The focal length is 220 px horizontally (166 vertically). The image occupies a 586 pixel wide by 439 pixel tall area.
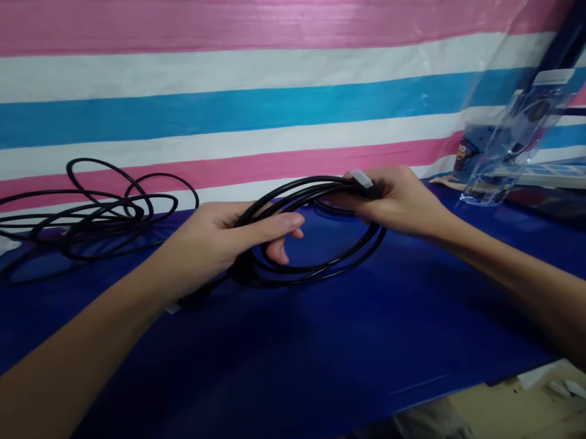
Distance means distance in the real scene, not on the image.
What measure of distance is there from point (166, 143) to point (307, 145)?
0.814 ft

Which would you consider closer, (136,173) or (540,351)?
(540,351)

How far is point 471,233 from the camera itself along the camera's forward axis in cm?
15.5

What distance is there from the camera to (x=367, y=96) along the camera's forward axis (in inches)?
14.35

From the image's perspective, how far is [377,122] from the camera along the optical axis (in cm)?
39.0

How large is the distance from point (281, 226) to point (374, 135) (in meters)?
0.368

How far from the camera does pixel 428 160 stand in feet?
1.516

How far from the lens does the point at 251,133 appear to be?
1.300 ft

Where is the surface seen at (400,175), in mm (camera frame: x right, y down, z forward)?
(79, -42, 153)

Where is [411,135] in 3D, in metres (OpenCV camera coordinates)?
(0.229, -0.213, 0.398)

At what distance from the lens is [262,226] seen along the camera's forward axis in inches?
5.52

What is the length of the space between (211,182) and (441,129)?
0.471 meters

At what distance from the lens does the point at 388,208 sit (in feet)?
0.519

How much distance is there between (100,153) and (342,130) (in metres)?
0.428

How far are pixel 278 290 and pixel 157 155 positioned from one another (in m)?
0.382

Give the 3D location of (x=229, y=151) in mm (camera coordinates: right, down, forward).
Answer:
(-112, -161, 405)

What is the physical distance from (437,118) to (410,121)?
0.189 ft

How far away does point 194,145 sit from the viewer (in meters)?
0.408

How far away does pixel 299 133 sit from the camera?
0.393 metres
